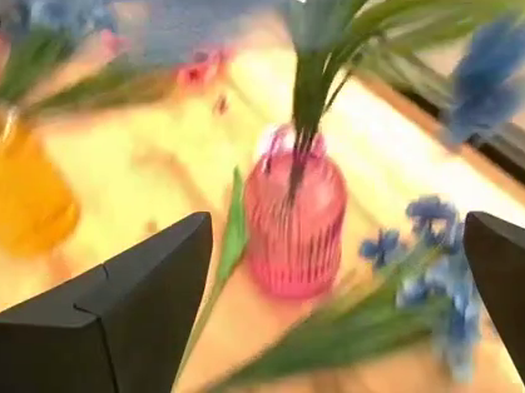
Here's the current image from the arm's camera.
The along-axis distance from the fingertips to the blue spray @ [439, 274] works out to 122 millimetres.
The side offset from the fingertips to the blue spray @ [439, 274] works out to 72 millimetres right.
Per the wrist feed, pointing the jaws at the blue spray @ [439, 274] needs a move down.
